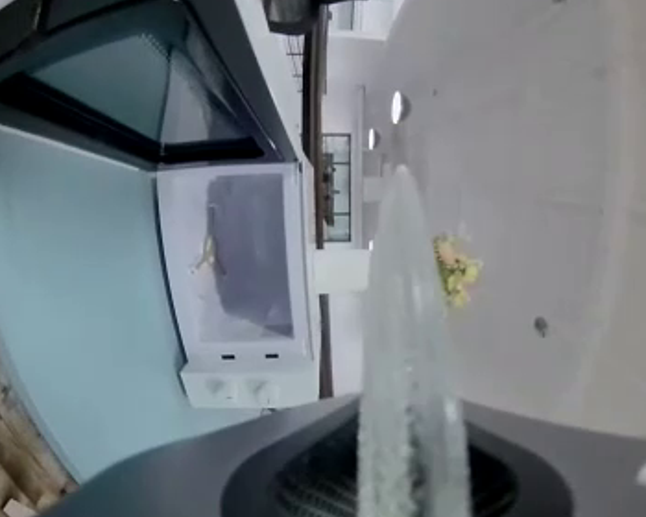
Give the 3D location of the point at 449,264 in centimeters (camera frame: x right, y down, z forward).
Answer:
(25.8, 1.3, 52.9)

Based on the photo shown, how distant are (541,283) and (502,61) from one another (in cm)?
288.7

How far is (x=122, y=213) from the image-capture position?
0.35m

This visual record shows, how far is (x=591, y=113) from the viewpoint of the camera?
5.573 feet

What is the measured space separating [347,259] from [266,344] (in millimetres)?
227

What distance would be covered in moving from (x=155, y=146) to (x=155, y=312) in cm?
25.5

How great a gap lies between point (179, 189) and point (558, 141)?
3.41 meters

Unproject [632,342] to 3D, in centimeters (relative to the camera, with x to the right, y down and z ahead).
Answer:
(264.2, 75.8, 144.4)

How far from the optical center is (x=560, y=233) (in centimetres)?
230.9

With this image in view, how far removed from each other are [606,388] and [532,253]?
68.53 inches

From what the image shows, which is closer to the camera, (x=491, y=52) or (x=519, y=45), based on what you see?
(x=519, y=45)

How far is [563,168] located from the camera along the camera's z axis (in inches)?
85.30

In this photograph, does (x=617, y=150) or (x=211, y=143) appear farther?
(x=617, y=150)

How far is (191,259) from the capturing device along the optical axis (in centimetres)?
45.0

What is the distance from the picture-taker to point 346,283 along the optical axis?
565 millimetres

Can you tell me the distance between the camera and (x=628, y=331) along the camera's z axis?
1497 millimetres

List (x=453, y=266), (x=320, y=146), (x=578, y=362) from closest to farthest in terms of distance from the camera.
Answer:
(x=453, y=266) < (x=320, y=146) < (x=578, y=362)

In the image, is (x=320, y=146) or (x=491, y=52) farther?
(x=491, y=52)

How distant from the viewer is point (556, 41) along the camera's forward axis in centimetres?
181.3

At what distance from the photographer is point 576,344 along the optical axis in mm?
2068

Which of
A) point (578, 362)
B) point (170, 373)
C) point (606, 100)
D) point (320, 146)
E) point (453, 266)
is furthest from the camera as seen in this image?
point (578, 362)

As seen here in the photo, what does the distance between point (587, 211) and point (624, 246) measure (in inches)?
20.93

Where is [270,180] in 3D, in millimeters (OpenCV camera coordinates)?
(-81, -118, 418)
